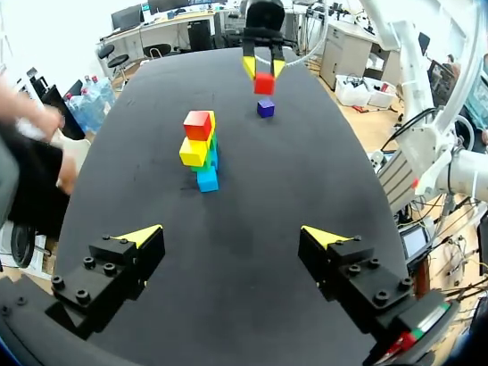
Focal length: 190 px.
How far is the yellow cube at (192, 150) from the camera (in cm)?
27.4
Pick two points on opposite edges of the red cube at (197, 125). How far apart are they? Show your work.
Physical size ≈ 4.2 cm
Endpoints: (197, 111), (197, 140)
Size in pixels = 140 - 111 = 29 px
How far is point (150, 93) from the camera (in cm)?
53.7
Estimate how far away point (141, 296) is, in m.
0.204
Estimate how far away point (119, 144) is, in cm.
40.3
